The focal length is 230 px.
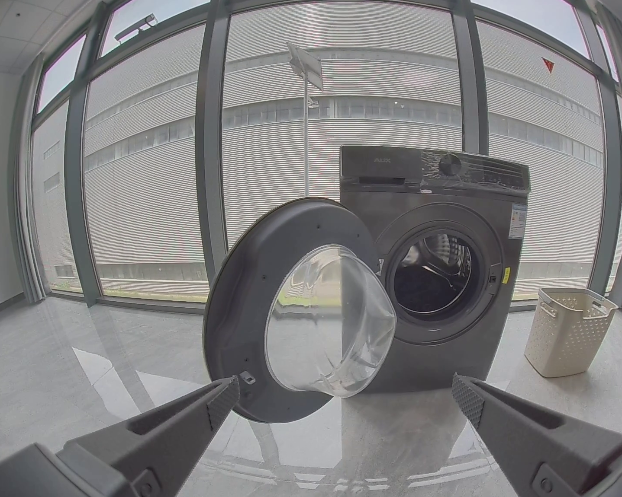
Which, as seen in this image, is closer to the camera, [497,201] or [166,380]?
[497,201]

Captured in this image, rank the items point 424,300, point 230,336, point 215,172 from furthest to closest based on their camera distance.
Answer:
point 215,172
point 424,300
point 230,336

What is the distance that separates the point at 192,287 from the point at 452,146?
1868 millimetres

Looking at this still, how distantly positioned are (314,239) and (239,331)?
18.2cm

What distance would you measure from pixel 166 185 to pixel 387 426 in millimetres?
1737

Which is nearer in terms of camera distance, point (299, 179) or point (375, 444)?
point (375, 444)

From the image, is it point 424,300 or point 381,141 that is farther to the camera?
point 381,141

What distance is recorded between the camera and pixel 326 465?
1.517 ft

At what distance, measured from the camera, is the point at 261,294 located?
304mm

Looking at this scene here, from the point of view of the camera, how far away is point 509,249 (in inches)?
20.95

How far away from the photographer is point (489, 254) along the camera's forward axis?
551 millimetres

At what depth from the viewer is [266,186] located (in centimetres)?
127.3

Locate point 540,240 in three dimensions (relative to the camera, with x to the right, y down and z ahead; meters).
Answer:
(1.529, -0.094, 1.050)

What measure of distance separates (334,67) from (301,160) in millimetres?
581

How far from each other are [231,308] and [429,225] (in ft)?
1.741

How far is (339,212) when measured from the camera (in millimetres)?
412

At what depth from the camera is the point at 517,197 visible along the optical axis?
1.628 ft

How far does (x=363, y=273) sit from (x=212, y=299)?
0.285 m

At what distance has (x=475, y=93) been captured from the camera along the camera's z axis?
0.864m

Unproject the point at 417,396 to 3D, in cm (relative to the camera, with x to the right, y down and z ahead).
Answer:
(38.4, 54.7, 66.7)

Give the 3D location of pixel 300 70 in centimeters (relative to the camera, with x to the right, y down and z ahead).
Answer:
(-8.4, -98.0, 107.0)

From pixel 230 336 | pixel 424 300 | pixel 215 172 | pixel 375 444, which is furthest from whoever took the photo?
pixel 215 172

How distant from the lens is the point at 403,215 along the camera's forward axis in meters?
0.565
